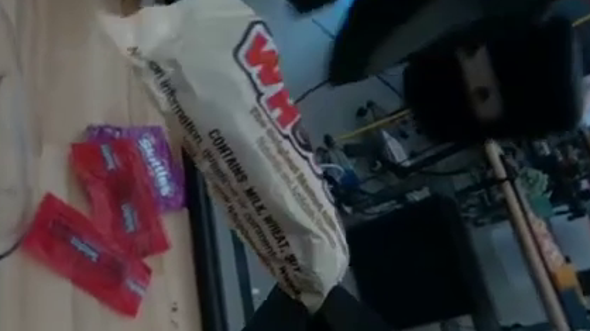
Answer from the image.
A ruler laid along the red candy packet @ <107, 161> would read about 11 centimeters.
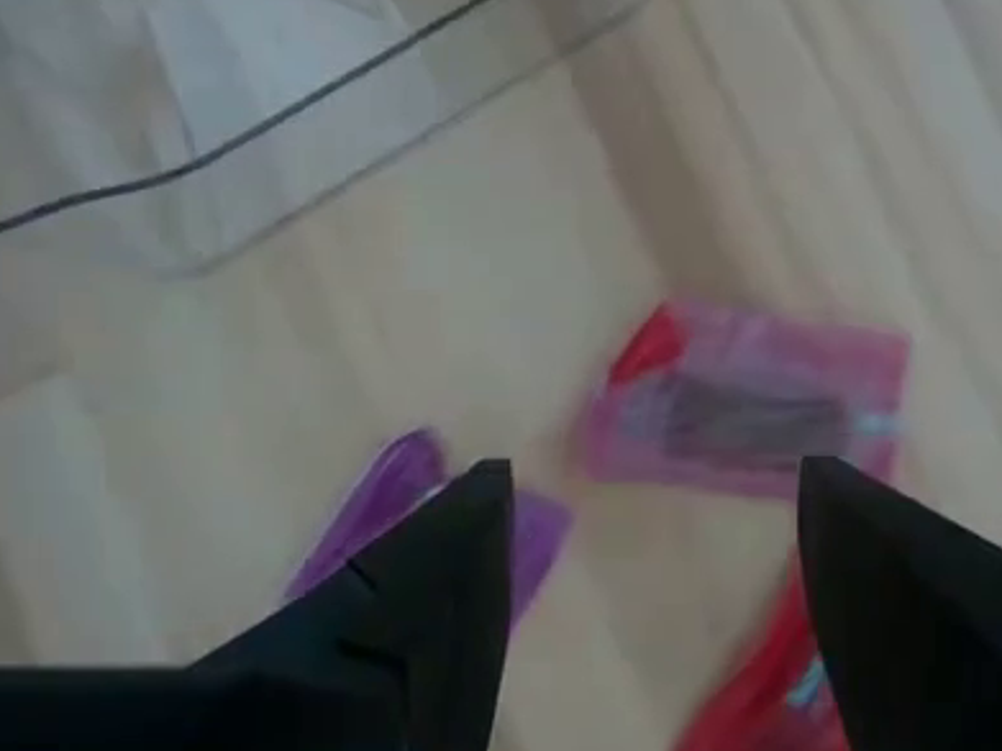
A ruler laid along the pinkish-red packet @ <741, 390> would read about 11 centimeters.
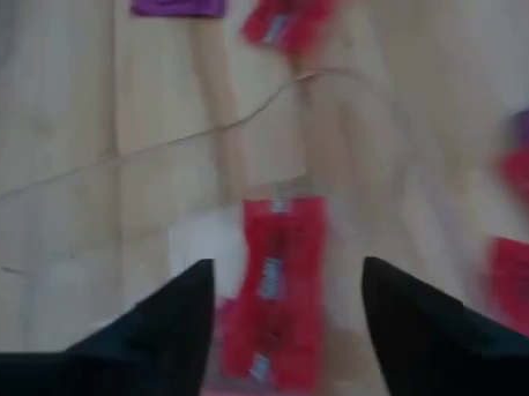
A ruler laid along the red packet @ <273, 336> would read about 11 centimeters.
